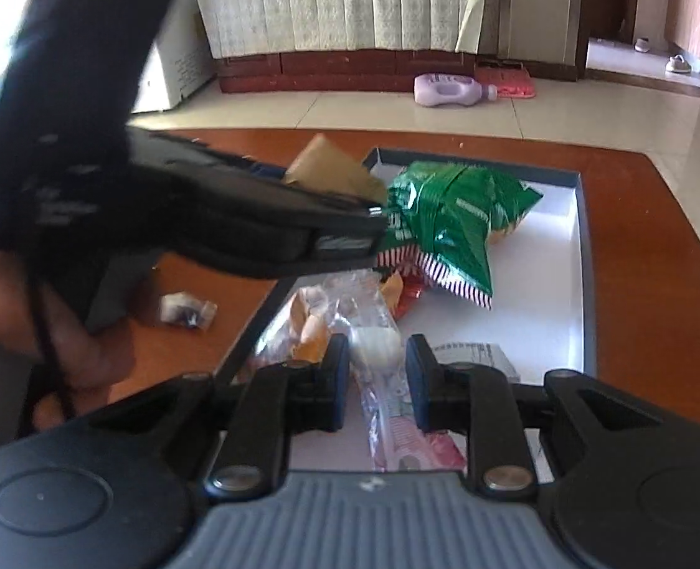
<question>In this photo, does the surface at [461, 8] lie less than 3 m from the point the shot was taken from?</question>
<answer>yes</answer>
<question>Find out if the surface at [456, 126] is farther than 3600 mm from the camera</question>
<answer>no</answer>
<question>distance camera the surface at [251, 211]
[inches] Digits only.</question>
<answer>4.7</answer>
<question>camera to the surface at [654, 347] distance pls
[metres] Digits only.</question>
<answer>0.239</answer>
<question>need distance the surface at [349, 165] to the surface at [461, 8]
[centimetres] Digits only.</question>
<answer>165.8</answer>
